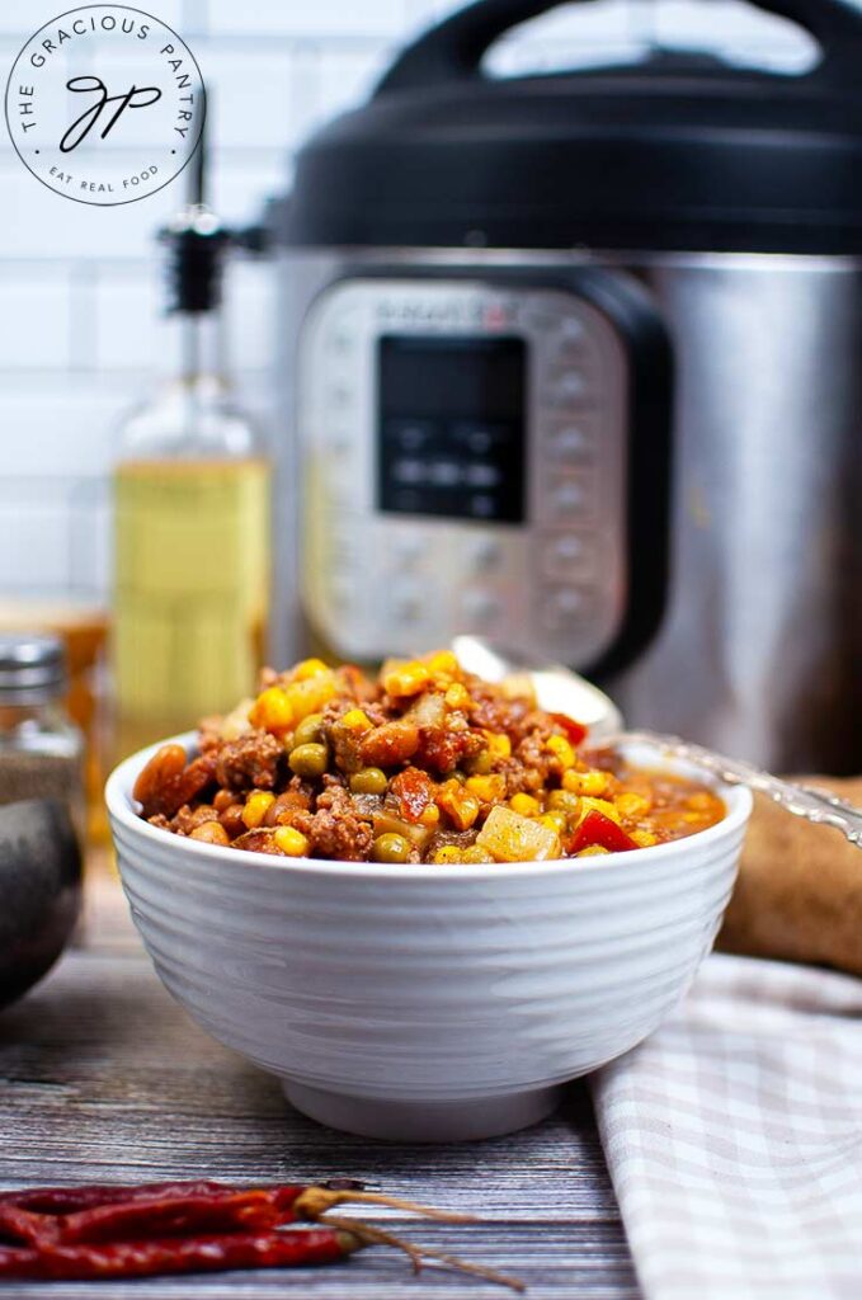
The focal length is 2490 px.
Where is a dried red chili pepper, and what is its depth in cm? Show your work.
Pixel: (180, 1214)
Edge pixels: (59, 1228), (292, 1204)
Size in the image = sqrt((292 - 59)**2 + (1228 - 1204)**2) = 234 px
Real size ~ 5.6 cm
Distance from the camera = focal length * real size / size in the image = 2490 * 5.6 / 234 = 59.6 cm
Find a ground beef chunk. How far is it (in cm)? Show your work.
Pixel: (339, 827)
Edge pixels: (324, 791), (354, 861)
Size in the image = sqrt((354 - 324)**2 + (861 - 791)**2) = 76 px
Real size ~ 1.9 cm
Distance from the camera = focal length * real size / size in the image = 2490 * 1.9 / 76 = 62.2 cm
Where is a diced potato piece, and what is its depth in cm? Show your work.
Pixel: (518, 837)
Edge pixels: (481, 829), (559, 848)
Size in the image = sqrt((559 - 481)**2 + (848 - 829)**2) = 80 px
Real size ~ 2.0 cm
Distance from the camera = focal length * real size / size in the image = 2490 * 2.0 / 80 = 62.2 cm
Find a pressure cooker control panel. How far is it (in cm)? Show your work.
Pixel: (462, 469)
Edge pixels: (431, 281), (495, 640)
Size in the image = sqrt((495 - 431)**2 + (640 - 281)**2) = 365 px
Real size ~ 12.5 cm
Distance from the camera = focal length * real size / size in the image = 2490 * 12.5 / 365 = 85.3 cm
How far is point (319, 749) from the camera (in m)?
0.639
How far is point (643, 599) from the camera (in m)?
0.841
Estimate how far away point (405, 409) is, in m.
0.864
